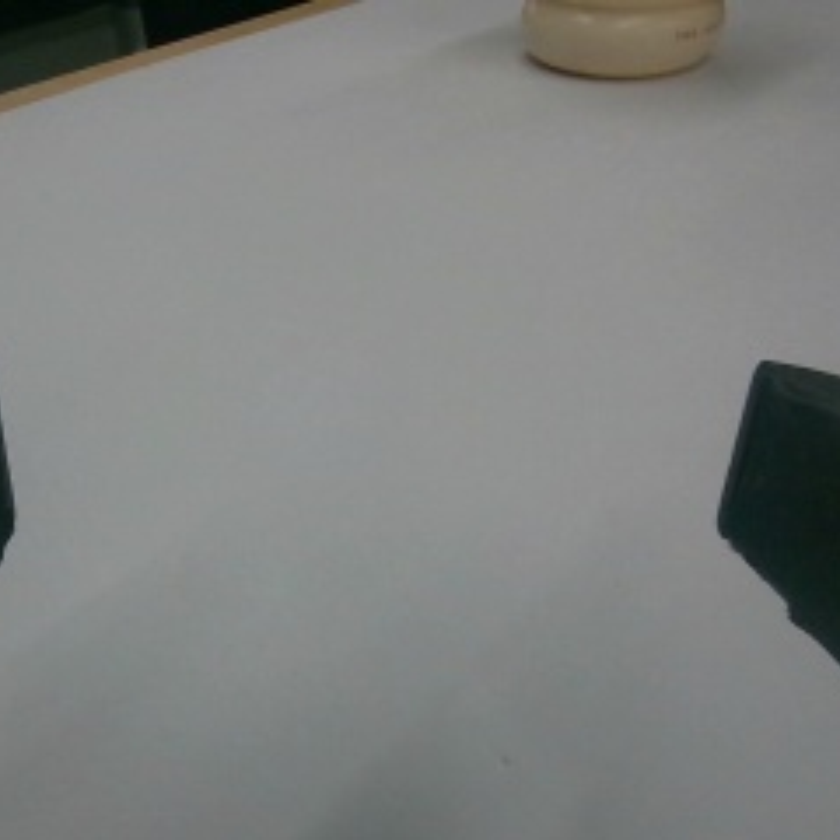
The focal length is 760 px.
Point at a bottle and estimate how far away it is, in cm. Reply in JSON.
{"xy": [614, 40], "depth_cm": 37.9}
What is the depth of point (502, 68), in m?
0.428
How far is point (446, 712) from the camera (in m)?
0.142
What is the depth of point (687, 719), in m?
0.138
